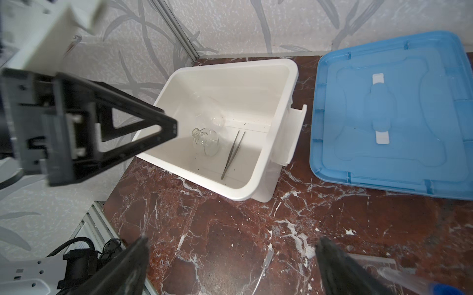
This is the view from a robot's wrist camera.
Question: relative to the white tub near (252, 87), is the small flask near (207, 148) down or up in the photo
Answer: Down

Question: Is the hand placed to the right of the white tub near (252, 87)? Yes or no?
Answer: No

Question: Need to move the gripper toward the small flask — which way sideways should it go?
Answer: Left

